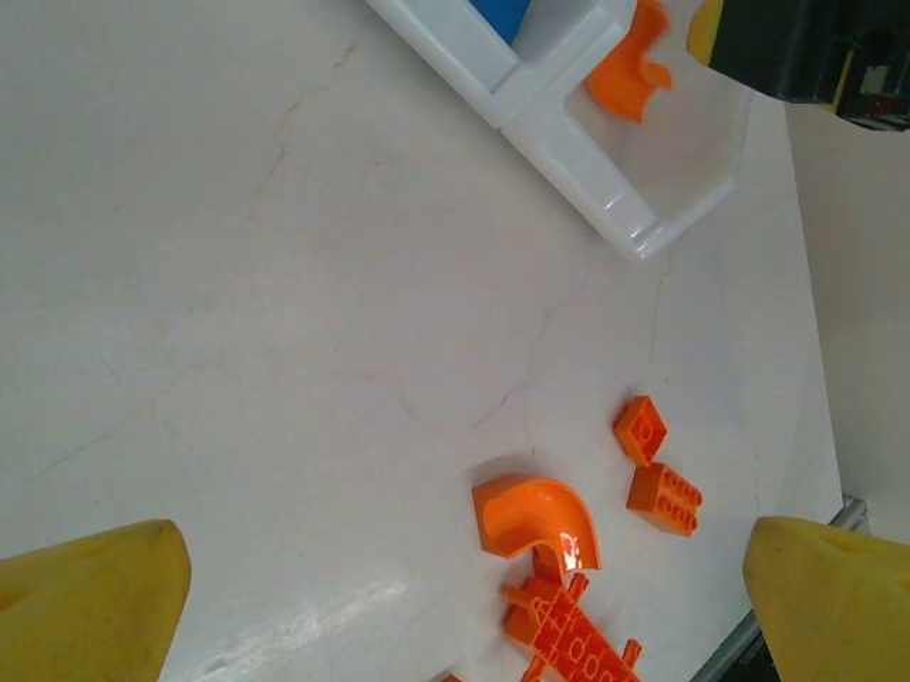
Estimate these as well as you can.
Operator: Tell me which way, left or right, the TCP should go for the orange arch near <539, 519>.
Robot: right
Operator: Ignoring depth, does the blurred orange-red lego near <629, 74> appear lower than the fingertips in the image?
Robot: no
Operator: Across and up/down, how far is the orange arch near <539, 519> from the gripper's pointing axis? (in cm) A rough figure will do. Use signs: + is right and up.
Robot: [4, -13]
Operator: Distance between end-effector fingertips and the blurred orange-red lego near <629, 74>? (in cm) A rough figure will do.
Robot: 34
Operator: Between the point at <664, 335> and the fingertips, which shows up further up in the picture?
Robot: the point at <664, 335>
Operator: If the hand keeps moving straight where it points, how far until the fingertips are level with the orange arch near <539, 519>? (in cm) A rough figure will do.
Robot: 14
